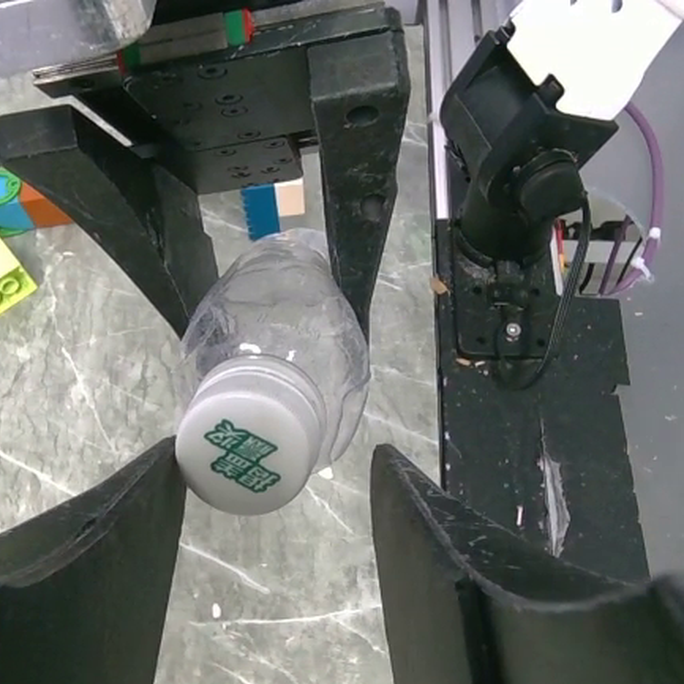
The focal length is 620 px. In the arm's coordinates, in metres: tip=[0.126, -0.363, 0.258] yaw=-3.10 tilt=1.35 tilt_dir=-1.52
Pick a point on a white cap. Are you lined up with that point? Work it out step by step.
White cap: at (253, 422)
Going straight down, the gripper lands at: (278, 456)
Error right in the picture ≈ -0.002 m
Error up in the picture ≈ -0.002 m
Picture right, in the arm's axes = (cos(yaw), sin(yaw)) = (cos(-3.10), sin(-3.10)) = (-0.999, -0.042)
Picture up, in the arm's axes = (-sin(yaw), cos(yaw)) = (0.042, -0.999)
Move = error right × picture right + error up × picture up = -0.002 × (-0.999, -0.042) + (-0.002) × (0.042, -0.999) = (0.002, 0.002) m
Target = tip + move = (0.126, -0.363) + (0.002, 0.002) = (0.128, -0.361) m
Distance to move = √(0.002² + 0.002²) = 0.003 m
Lined up (within 0.02 m)? 0.003 < 0.02, so yes
